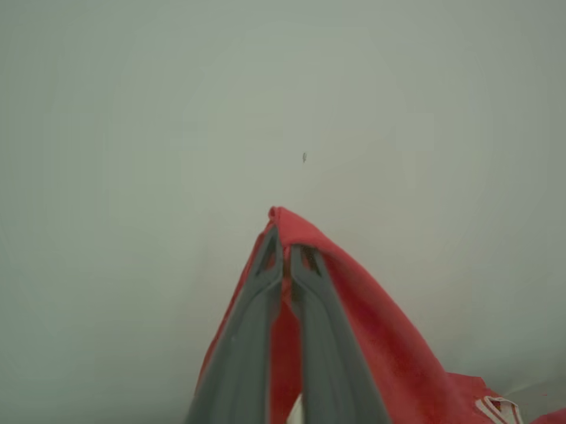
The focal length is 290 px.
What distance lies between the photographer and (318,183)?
284 millimetres

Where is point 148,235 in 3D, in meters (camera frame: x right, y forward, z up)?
(-0.118, 0.252, -0.021)

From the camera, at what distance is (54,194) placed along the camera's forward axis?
0.22m

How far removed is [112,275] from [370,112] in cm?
28.3

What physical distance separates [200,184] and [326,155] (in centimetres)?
12.1

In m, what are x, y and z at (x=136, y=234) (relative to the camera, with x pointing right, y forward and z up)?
(-0.127, 0.248, -0.019)

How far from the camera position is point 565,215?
0.48m

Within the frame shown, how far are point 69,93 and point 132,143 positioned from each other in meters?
0.05

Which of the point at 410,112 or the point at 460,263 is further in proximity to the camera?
the point at 460,263

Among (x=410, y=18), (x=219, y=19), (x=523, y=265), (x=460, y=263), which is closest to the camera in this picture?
(x=219, y=19)

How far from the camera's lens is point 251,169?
26.0 cm

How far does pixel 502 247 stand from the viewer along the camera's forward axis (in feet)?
1.34

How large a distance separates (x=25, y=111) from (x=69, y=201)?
0.235 ft

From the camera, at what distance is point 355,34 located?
9.75 inches

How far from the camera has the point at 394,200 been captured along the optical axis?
0.32m

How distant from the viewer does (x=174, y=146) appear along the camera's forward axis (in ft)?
0.77

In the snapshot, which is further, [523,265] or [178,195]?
[523,265]

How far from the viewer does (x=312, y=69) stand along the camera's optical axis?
0.25 m

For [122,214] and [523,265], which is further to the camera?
[523,265]

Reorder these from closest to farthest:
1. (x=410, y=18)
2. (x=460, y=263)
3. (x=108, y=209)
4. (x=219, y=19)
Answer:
(x=219, y=19) → (x=108, y=209) → (x=410, y=18) → (x=460, y=263)

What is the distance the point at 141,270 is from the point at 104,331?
2.87 inches

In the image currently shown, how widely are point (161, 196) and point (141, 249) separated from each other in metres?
0.05

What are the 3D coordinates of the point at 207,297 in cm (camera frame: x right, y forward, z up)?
(-7.5, 29.0, -8.6)
